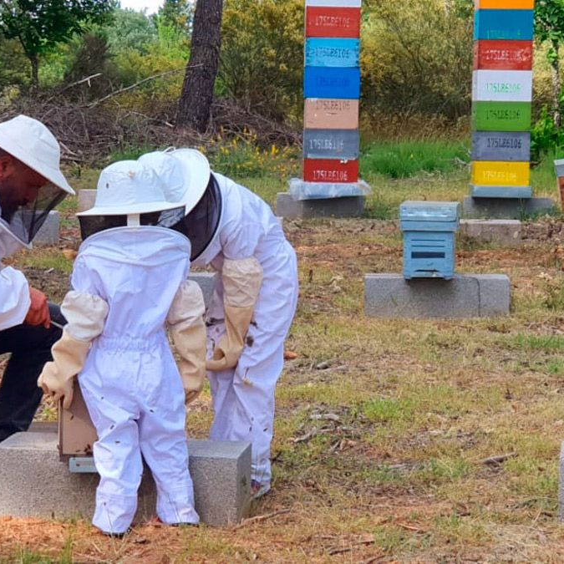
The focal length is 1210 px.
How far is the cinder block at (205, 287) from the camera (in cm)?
800.8
